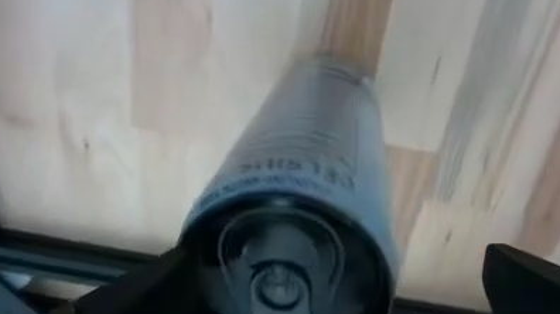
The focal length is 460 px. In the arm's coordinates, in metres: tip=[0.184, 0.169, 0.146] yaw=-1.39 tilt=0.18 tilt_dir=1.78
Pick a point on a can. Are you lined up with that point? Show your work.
Can: at (294, 215)
Going straight down, the gripper lands at: (340, 265)
Offset right in the image ≈ -0.009 m
Offset up in the image ≈ 0.016 m
Image right, in the arm's axes = (cos(yaw), sin(yaw)) = (cos(-1.39), sin(-1.39)) = (0.180, -0.984)
Image up, in the arm's axes = (-sin(yaw), cos(yaw)) = (0.984, 0.180)
Move = offset right × image right + offset up × image up = -0.009 × (0.180, -0.984) + 0.016 × (0.984, 0.180) = (0.014, 0.012) m
Goal = tip + move = (0.184, 0.169) + (0.014, 0.012) = (0.198, 0.181) m
Distance to move = √(0.014² + 0.012²) = 0.018 m
Lined up (within 0.02 m)? 0.018 < 0.02, so yes
